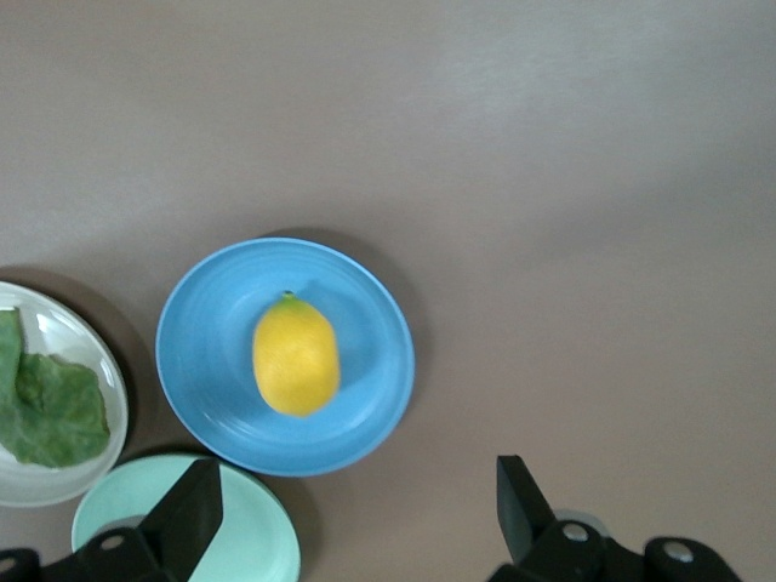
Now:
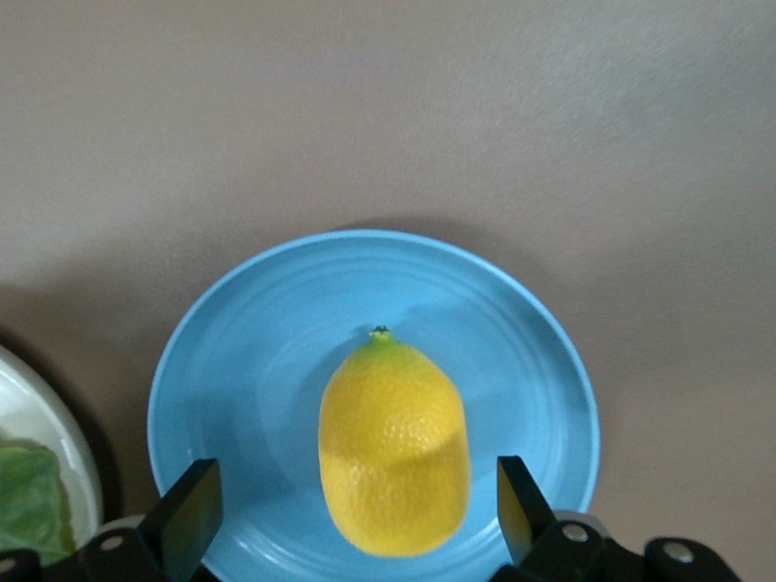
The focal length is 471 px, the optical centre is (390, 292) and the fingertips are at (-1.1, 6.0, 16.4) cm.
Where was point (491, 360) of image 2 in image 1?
[355, 316]
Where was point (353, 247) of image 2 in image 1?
[276, 246]
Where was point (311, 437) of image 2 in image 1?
[250, 353]
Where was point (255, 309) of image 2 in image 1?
[218, 282]
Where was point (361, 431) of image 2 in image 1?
[274, 344]
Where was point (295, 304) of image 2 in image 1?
[241, 279]
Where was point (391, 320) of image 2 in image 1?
[298, 287]
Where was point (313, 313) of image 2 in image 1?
[252, 284]
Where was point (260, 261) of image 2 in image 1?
[220, 254]
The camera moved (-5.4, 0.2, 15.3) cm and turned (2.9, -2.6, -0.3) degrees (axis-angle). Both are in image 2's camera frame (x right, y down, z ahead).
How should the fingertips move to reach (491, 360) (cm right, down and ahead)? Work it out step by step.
Match in image 1: (355, 316)
Lens distortion: small
Without the rotation = (355, 316) rotated by (-2.9, 2.6, 0.3) degrees = (376, 340)
Disparity in x = 376 − 491 = -115 px
Pixels from centre = 376 − 390 = -14 px
Depth = (focal length × move right − pixels from centre × move ahead) ÷ disparity = (471 × (-5.4) − (-14) × 15.3) ÷ (-115) = (-2543.4 − (-214.2)) ÷ (-115) = -2329.2 ÷ (-115) = 20.3 cm
Right of the camera = (x − centre x) × depth ÷ focal length = (491 − 390) × 20.3 ÷ 471 = 4.4 cm
Down from the camera = (y − centre y) × depth ÷ focal length = (360 − 292) × 20.3 ÷ 471 = 2.9 cm
From the fingertips = (right, down, depth) − fingertips = (4.4, 2.9, 20.3) − (-1.1, 6.0, 16.4) = (5.5, -3.1, 3.9) cm
If I closed now, would that point be between the fingertips? no
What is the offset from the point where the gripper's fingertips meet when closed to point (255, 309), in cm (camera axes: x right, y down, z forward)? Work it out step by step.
Match in image 1: (218, 282)
Lens distortion: small
Without the rotation = (218, 282) rotated by (-2.9, 2.6, 0.3) degrees = (242, 305)
Disparity in x = 242 − 255 = -13 px
Pixels from centre = 242 − 390 = -148 px
Depth = (focal length × move right − pixels from centre × move ahead) ÷ disparity = (471 × (-5.4) − (-148) × 15.3) ÷ (-13) = (-2543.4 − (-2264.4)) ÷ (-13) = -279 ÷ (-13) = 21.5 cm
Right of the camera = (x − centre x) × depth ÷ focal length = (255 − 390) × 21.5 ÷ 471 = -6.2 cm
Down from the camera = (y − centre y) × depth ÷ focal length = (309 − 292) × 21.5 ÷ 471 = 0.8 cm
From the fingertips = (right, down, depth) − fingertips = (-6.2, 0.8, 21.5) − (-1.1, 6.0, 16.4) = (-5.1, -5.2, 5.1) cm
If I closed now, would that point be between the fingertips? no
